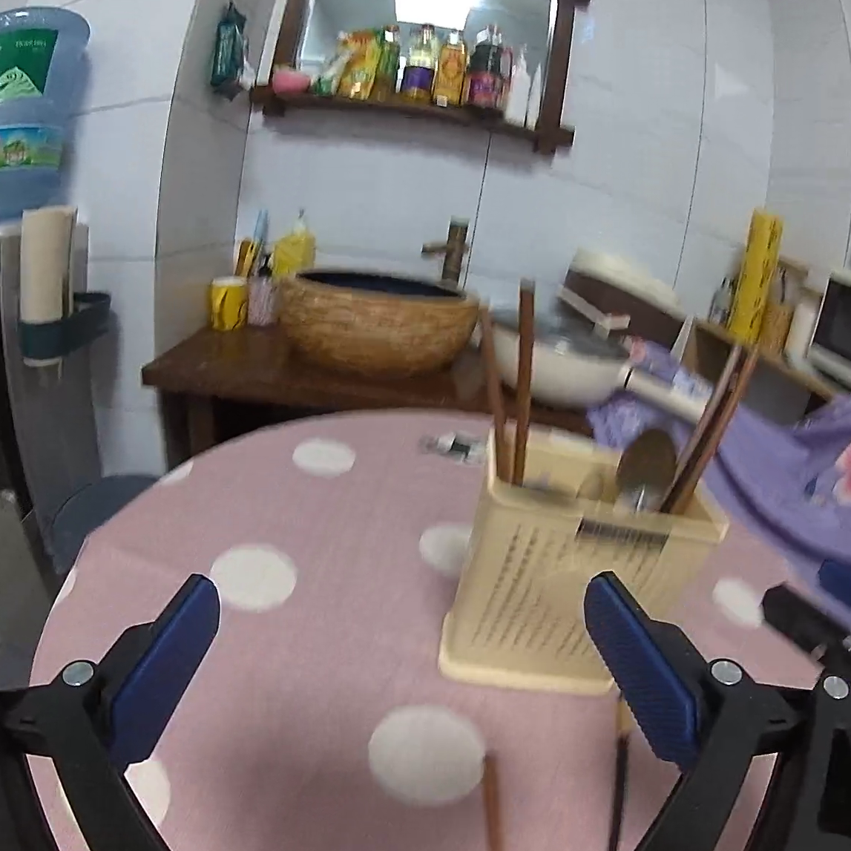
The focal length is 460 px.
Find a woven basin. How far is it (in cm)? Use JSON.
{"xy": [380, 326], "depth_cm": 70.1}
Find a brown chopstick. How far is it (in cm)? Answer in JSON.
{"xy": [529, 322], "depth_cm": 22.2}
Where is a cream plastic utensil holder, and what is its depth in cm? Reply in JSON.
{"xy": [512, 631], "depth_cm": 25.7}
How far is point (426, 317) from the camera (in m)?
0.711
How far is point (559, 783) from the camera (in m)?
0.209
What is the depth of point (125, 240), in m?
0.646
